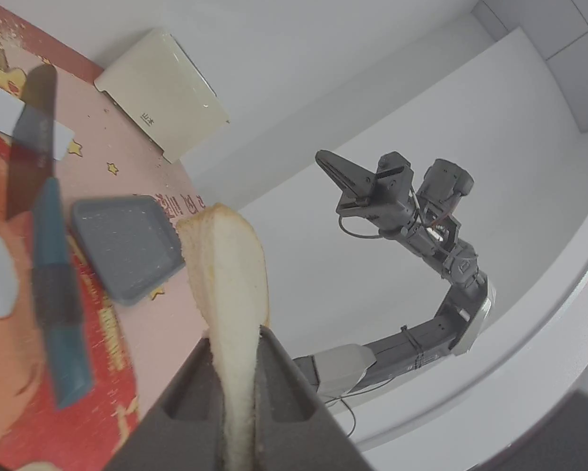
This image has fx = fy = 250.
Of the point at (306, 121) and the teal handle at pixel (54, 294), the more distant from the viewpoint is the point at (306, 121).
Measured from the camera, the grey plate at pixel (126, 246) is 0.21 m away.
From the lens, the point at (294, 331) is about 1.34 m away.
Seen from the camera, the point at (384, 148) lies at a depth of 1.11 m.
Of the point at (314, 271) and the point at (127, 225), the one sitting further away is the point at (314, 271).
distance from the grey plate at pixel (126, 246) to the teal handle at pixel (54, 294) is roughly 0.13 m
Seen from the camera, the point at (85, 9) lies at a depth of 0.20 m.
The distance from the camera to the point at (57, 245) is 0.09 m.
